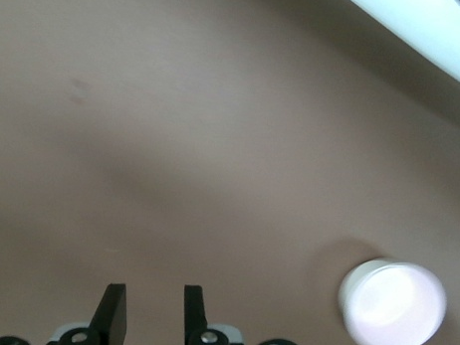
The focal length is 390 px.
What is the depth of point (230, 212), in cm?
51.1
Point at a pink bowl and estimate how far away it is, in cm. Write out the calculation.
Pixel: (391, 305)
Edges: (340, 307), (446, 307)
Size in pixels = 446 - 340 = 106 px
Actual size ≈ 14.0 cm
Depth = focal length · actual size / size in pixels = 390 · 14.0 / 106 = 51.5 cm
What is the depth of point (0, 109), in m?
0.478
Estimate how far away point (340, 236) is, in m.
0.523
